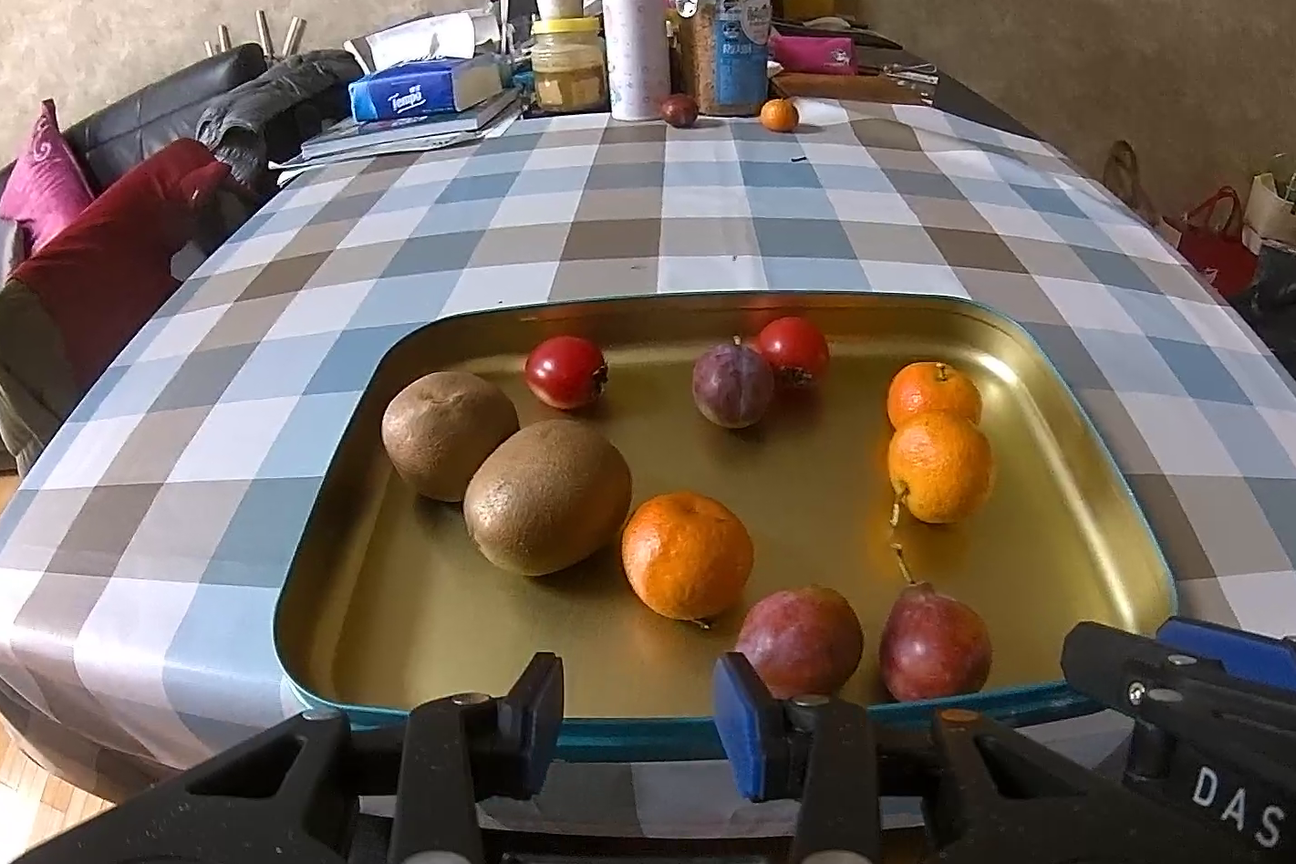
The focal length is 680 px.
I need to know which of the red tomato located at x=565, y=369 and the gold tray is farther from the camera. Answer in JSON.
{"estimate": "red tomato"}

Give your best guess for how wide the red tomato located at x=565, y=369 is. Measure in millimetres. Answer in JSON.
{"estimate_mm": 35}

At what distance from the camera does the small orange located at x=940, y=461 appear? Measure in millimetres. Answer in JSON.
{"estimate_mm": 228}

